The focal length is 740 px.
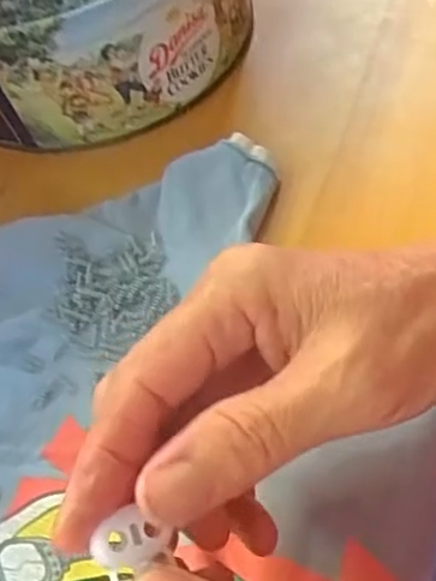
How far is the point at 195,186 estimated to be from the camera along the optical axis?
0.35 meters

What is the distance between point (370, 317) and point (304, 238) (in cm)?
15.0

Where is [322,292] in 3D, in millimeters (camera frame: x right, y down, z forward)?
(29, 1, 203)

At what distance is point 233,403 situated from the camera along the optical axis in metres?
0.20

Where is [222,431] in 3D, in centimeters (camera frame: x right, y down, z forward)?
(0.2, 3.7, 19.3)

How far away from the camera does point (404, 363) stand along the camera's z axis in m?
0.20

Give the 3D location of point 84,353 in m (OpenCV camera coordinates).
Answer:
(-0.056, 0.027, 0.322)

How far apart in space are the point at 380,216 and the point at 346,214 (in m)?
0.02

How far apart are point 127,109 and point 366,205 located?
13.0 centimetres

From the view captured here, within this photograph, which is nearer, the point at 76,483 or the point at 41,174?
the point at 76,483

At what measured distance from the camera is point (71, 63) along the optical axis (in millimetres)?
358

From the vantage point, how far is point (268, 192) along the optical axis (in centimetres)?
35.0

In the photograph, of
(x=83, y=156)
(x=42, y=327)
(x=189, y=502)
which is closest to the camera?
(x=189, y=502)

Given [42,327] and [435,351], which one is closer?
[435,351]

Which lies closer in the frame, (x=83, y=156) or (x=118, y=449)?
(x=118, y=449)

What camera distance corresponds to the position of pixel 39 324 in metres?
0.33

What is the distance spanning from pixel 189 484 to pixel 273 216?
18.3cm

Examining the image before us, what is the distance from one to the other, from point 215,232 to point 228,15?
0.425ft

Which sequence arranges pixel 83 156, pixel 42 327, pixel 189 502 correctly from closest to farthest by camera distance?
pixel 189 502 < pixel 42 327 < pixel 83 156

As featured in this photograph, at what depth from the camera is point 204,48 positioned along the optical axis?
39.2cm

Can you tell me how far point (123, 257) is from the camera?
34.3 cm

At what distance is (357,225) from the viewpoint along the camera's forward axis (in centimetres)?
34.4

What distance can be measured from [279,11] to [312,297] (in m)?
0.29
